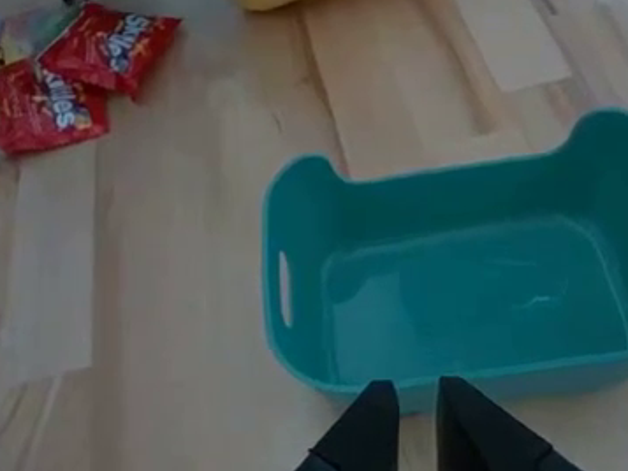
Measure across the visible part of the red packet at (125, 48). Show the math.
Actual size: about 6.0 cm
Edge pixels: (65, 30), (159, 59)
Size in pixels = sqrt((159 - 65)^2 + (59 - 30)^2) = 98 px
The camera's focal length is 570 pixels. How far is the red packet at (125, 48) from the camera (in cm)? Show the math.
Depth = focal length * actual size / size in pixels = 570 * 6.0 / 98 = 34.9 cm
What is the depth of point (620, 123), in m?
0.22
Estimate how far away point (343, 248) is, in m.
0.27
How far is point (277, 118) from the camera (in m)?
0.33
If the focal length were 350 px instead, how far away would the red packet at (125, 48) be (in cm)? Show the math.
Depth = focal length * actual size / size in pixels = 350 * 6.0 / 98 = 21.4 cm
